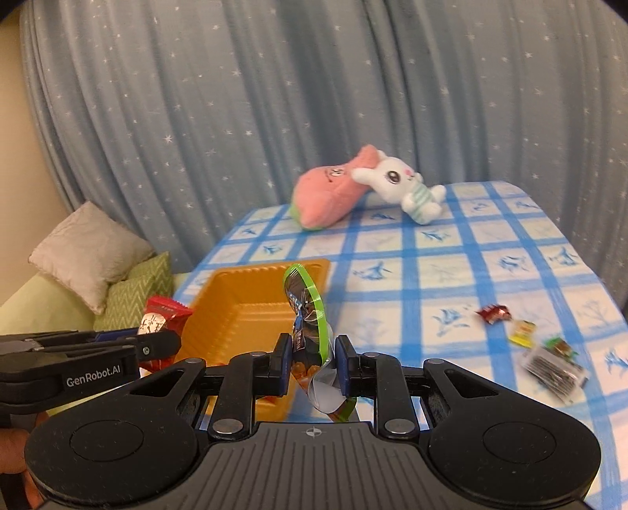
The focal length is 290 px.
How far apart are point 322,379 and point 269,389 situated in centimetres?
4.1

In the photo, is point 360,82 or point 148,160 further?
point 148,160

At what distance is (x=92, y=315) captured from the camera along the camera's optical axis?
0.952 m

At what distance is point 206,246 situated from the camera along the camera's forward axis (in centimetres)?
110.6

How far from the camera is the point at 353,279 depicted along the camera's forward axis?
0.494m

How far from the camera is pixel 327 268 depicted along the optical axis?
1.418 feet

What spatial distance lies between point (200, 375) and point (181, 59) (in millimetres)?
1003

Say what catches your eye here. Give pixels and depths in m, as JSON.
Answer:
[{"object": "yellow sweet", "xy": [521, 332], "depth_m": 0.296}, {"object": "green-edged snack packet", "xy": [308, 314], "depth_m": 0.149}, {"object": "checked tablecloth", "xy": [451, 255], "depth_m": 0.472}, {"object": "small red sweet", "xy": [493, 313], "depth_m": 0.335}]

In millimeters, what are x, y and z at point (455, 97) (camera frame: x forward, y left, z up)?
(604, -371, 454)

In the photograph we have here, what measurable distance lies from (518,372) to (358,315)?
0.788 feet

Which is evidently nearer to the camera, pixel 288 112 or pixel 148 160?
pixel 288 112

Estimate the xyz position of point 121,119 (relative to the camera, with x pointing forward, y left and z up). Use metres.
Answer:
(0.859, 0.757, 0.600)

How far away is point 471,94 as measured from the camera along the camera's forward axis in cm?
61.7

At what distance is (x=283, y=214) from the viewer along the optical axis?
82.5 cm

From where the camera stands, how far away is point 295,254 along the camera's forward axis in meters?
0.613

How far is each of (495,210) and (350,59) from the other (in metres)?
0.501

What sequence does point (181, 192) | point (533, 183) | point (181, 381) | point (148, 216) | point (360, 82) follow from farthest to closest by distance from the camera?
point (148, 216)
point (181, 192)
point (533, 183)
point (360, 82)
point (181, 381)

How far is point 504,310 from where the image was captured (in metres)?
0.329
